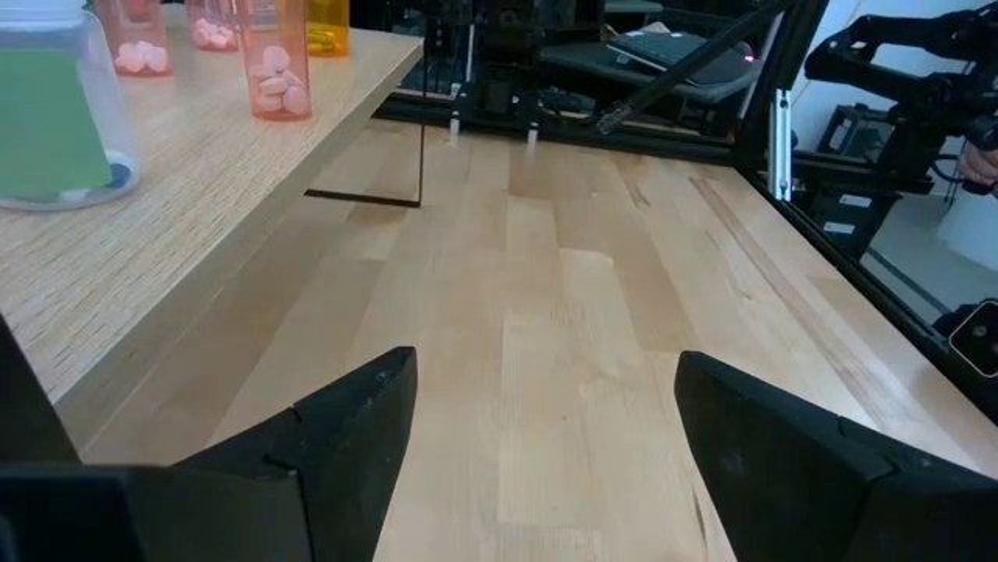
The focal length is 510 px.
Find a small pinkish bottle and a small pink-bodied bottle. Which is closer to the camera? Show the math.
Small pinkish bottle: at (212, 24), depth ≈ 27.8 cm
Small pink-bodied bottle: at (265, 49), depth ≈ 18.6 cm
Depths: 18.6 < 27.8
Closer: small pink-bodied bottle
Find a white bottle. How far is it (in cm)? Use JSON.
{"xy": [42, 24], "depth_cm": 10.1}
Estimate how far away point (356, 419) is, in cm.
7.5
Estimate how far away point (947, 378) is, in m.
0.379
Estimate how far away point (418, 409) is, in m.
0.281
